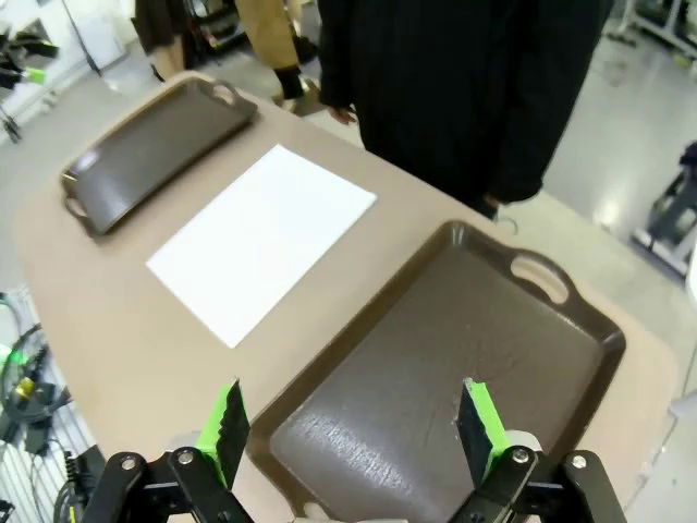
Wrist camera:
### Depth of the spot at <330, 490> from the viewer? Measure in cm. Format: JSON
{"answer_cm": 37.0}

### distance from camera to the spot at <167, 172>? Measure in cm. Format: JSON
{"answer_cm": 64.5}

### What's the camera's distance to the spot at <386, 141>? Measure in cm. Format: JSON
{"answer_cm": 73.7}

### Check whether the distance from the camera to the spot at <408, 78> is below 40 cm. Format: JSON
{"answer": false}

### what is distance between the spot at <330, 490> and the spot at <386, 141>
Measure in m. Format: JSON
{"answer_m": 0.616}

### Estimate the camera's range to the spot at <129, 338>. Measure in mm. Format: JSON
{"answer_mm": 488}

